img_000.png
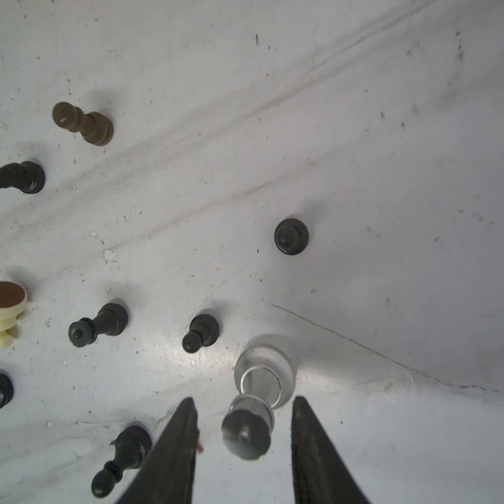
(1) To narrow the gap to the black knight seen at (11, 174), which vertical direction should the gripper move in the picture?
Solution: up
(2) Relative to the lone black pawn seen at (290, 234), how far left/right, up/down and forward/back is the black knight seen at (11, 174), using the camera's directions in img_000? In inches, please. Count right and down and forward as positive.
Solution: -6, -1, +1
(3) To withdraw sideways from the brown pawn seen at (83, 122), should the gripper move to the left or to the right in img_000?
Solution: right
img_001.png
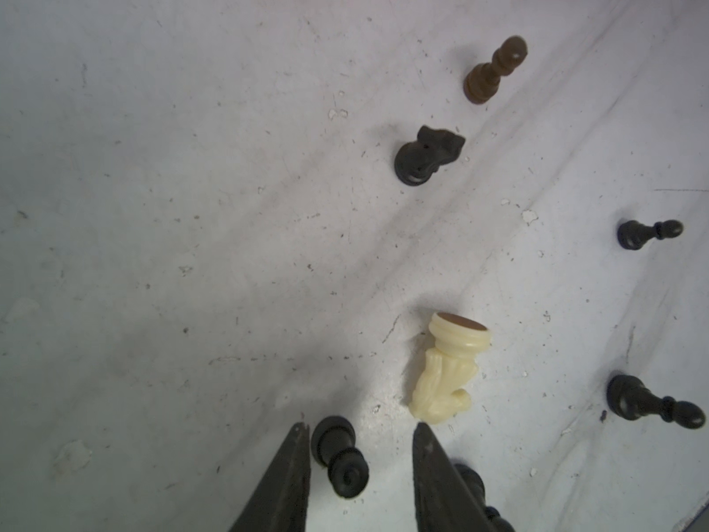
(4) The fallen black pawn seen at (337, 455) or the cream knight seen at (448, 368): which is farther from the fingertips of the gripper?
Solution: cream knight
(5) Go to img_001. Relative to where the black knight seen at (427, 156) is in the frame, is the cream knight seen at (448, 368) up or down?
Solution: down
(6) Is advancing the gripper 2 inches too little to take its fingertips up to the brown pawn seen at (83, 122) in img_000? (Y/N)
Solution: Y
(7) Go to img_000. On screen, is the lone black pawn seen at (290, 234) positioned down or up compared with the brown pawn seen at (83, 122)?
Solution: down
